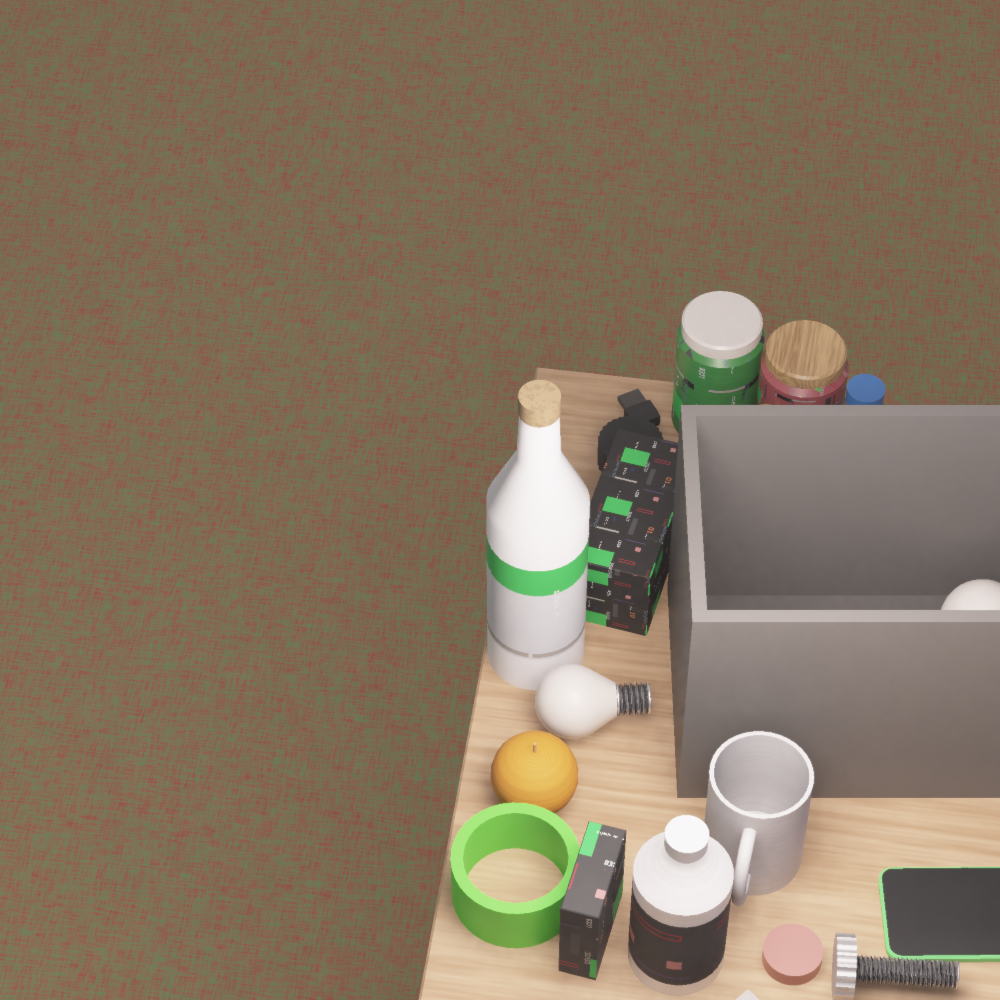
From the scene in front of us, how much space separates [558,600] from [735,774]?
18.4 centimetres

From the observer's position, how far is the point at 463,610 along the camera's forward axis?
3.388 m

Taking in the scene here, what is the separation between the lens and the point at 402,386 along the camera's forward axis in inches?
142.48

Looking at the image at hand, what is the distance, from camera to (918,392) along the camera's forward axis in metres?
3.612

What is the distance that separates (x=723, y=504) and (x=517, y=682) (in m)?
0.211

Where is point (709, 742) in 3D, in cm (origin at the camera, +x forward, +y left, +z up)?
(204.5, -15.3, -17.8)

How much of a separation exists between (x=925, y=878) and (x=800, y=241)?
185.1 cm

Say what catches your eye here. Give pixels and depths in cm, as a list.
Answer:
- plug [639,406]: 233.4 cm
- mug [761,789]: 206.6 cm

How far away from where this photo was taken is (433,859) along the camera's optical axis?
3.163m

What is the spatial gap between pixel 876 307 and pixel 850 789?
1700 millimetres

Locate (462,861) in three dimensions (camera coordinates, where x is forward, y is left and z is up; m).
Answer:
(2.010, 0.027, -0.260)

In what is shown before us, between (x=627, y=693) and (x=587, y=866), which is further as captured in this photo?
(x=627, y=693)

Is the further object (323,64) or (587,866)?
(323,64)

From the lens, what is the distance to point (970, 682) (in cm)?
198.6

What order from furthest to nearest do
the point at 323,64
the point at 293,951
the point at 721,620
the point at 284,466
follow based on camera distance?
1. the point at 323,64
2. the point at 284,466
3. the point at 293,951
4. the point at 721,620

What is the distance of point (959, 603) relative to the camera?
7.023 feet

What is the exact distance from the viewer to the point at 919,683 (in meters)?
1.987

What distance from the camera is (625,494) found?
7.191 feet
